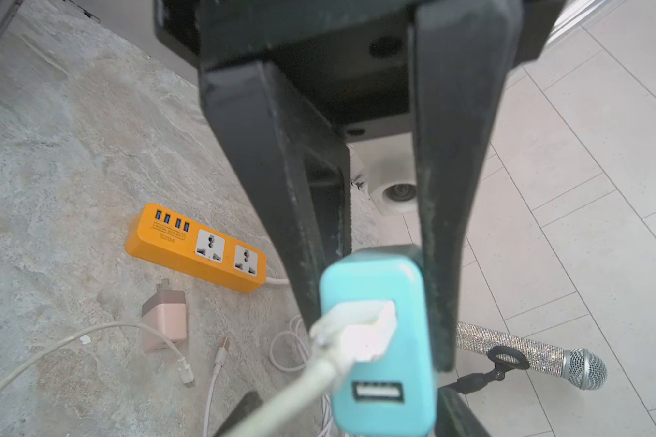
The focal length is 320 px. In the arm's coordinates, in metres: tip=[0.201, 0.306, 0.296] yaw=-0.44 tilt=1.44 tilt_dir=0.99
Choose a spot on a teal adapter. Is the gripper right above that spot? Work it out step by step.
Teal adapter: at (410, 344)
Spot straight below the gripper: (350, 404)
Gap right in the picture ≈ -0.015 m (measured parallel to the ground, though from here the point appears right of the landing spot)
Gap up in the picture ≈ -0.003 m
Picture right, in the arm's axes = (cos(yaw), sin(yaw)) = (cos(-0.44), sin(-0.44)) = (0.905, -0.426)
Picture up, in the arm's axes = (-sin(yaw), cos(yaw)) = (0.426, 0.905)
Move = gap right × picture right + gap up × picture up = -0.015 × (0.905, -0.426) + (-0.003) × (0.426, 0.905) = (-0.015, 0.004) m
Goal = tip + move = (0.201, 0.306) + (-0.015, 0.004) = (0.186, 0.310) m
Distance to move = √((-0.015)² + 0.004²) = 0.016 m
Lined up (within 0.02 m)? 0.016 < 0.02, so yes
